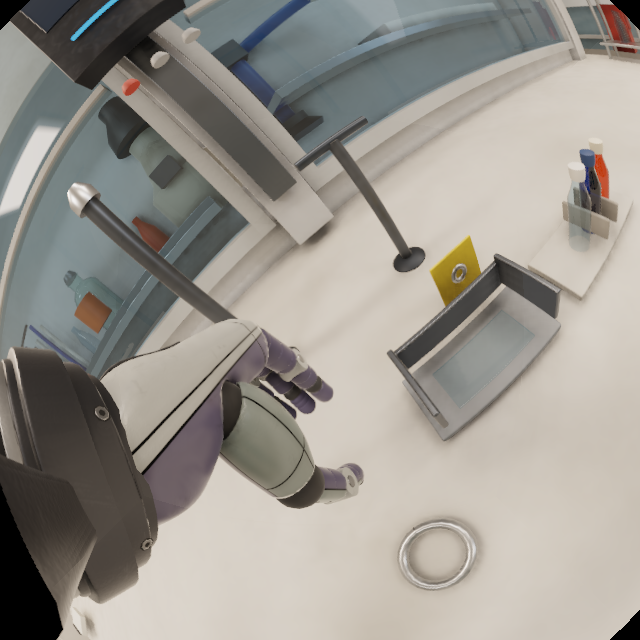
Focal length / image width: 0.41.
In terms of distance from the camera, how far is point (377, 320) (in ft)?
1.065

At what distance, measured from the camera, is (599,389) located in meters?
0.116

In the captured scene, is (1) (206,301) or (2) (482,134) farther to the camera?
(2) (482,134)

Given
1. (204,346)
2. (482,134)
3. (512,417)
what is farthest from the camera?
(482,134)

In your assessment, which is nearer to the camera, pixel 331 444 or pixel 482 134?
pixel 331 444

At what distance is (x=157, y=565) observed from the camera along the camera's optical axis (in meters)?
0.262

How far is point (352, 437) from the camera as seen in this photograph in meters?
0.248

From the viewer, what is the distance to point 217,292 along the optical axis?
66.5cm

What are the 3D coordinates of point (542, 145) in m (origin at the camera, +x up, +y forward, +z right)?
(0.338, 0.288, 0.431)

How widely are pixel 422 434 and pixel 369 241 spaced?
0.343 meters

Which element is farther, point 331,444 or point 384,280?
point 384,280

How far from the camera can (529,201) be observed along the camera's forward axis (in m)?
0.259

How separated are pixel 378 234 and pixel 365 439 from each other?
346 mm

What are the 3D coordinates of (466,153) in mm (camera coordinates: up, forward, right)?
(367, 427, 323)

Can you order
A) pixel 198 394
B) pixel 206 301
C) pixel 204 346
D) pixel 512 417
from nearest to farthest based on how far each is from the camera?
pixel 198 394 → pixel 204 346 → pixel 512 417 → pixel 206 301

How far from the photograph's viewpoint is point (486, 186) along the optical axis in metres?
0.333

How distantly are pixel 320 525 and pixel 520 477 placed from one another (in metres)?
0.187

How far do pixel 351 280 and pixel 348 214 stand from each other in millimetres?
246

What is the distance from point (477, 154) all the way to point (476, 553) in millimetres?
634

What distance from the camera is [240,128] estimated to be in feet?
1.193

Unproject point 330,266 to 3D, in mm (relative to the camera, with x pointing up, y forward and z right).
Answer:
(100, 477, 20)

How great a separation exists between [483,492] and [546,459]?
56 mm

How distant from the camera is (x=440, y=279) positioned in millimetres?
228
